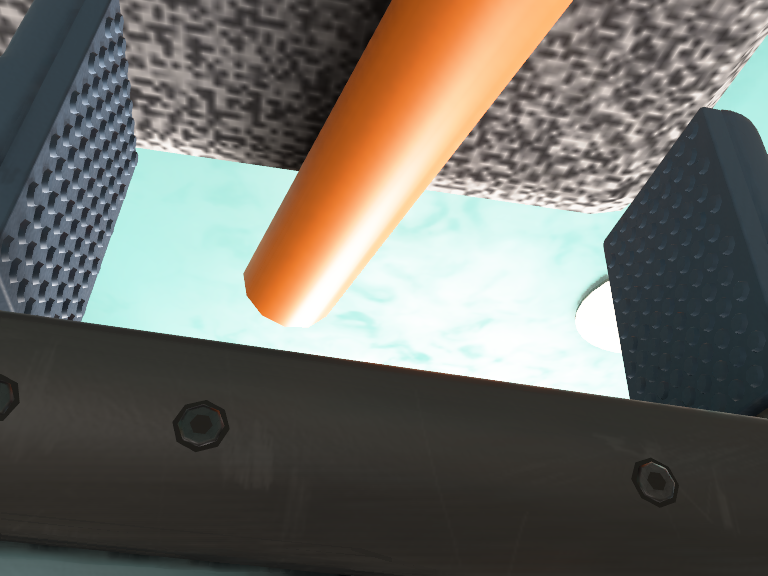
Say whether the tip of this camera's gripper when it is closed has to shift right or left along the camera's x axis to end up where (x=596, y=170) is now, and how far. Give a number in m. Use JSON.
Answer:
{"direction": "right", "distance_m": 0.077}

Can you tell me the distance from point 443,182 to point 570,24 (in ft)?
0.262

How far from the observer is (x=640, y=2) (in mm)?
210

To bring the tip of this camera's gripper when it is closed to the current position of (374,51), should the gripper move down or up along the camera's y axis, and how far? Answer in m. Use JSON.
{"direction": "up", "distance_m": 0.038}

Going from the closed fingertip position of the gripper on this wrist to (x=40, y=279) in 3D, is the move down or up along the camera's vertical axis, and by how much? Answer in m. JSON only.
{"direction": "down", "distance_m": 0.027}

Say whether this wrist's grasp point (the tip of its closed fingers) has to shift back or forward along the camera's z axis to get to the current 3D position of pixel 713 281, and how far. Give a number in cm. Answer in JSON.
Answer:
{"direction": "back", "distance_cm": 2.0}

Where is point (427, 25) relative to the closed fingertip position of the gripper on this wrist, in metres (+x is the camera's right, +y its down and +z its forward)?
(0.008, -0.038, 0.050)

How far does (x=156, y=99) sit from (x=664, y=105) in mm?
173

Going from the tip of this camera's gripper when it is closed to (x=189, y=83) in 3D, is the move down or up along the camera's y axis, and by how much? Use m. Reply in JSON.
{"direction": "up", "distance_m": 0.041}

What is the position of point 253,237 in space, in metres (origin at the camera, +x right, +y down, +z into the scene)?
(-0.074, -0.028, 0.401)

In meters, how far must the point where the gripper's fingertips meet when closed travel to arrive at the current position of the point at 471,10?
0.060

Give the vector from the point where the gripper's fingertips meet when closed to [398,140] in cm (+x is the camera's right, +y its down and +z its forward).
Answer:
(0.1, -1.5, 7.6)

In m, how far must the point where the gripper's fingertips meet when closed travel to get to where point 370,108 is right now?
0.078

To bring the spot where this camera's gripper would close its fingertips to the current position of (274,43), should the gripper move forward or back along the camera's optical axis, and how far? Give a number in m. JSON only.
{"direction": "forward", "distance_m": 0.095}

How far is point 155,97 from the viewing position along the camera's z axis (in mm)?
242

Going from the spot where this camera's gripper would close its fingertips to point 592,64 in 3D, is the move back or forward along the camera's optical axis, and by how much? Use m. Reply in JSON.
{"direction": "forward", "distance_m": 0.100}

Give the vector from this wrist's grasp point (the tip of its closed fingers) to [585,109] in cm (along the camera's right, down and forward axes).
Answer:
(6.6, -3.3, 11.5)

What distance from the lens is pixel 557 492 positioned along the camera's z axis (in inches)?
2.60

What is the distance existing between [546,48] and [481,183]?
6.4cm

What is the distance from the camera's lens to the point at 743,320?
9.9 cm
